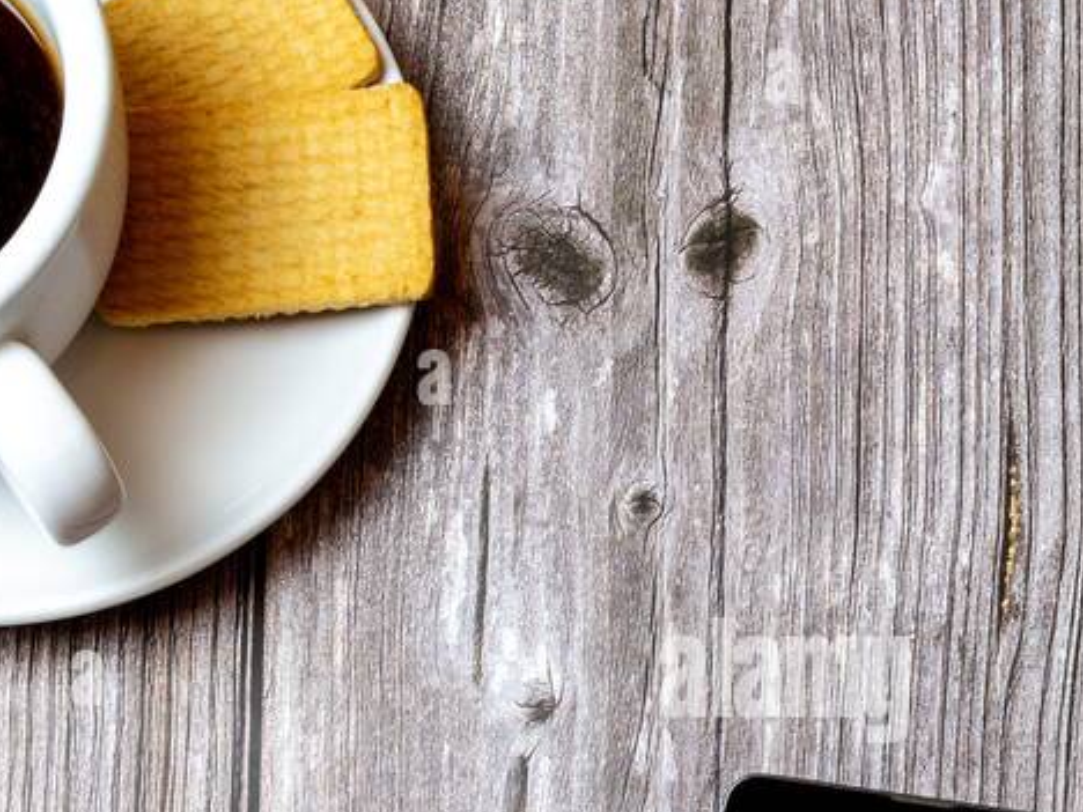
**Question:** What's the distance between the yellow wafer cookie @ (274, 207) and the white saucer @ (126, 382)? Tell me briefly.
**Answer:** Around 0.043 metres.

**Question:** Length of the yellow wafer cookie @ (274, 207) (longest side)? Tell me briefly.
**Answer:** Looks like 0.059 metres.

